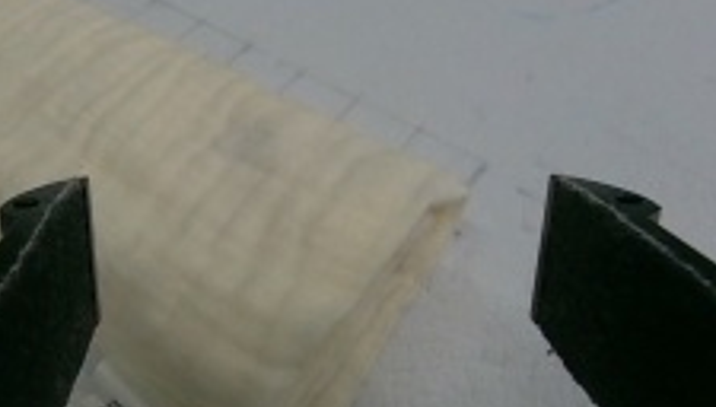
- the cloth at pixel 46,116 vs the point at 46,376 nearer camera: The point at 46,376.
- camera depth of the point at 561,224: 10.2 centimetres.
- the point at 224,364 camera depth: 12.0 centimetres.
